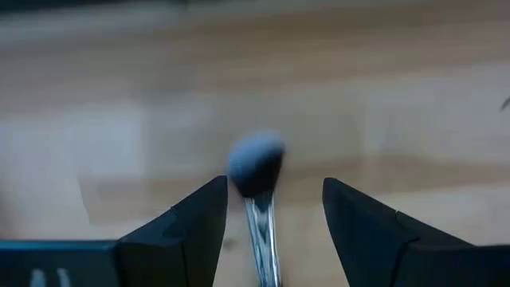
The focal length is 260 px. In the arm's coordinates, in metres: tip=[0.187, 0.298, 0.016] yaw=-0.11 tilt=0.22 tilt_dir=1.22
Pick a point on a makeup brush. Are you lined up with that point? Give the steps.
Makeup brush: at (256, 172)
Going straight down, the gripper lands at: (277, 184)
Gap right in the picture ≈ -0.010 m
Gap up in the picture ≈ 0.006 m
Picture right, in the arm's axes = (cos(yaw), sin(yaw)) = (cos(-0.11), sin(-0.11)) = (0.994, -0.110)
Picture up, in the arm's axes = (-sin(yaw), cos(yaw)) = (0.110, 0.994)
Move = gap right * picture right + gap up * picture up = -0.010 * (0.994, -0.110) + 0.006 * (0.110, 0.994) = (-0.009, 0.007) m
New position = tip + move = (0.187, 0.298) + (-0.009, 0.007) = (0.178, 0.305) m
Distance to move = sqrt((-0.009)^2 + 0.007^2) = 0.011 m
Lined up (within 0.02 m)? 0.011 < 0.02, so yes
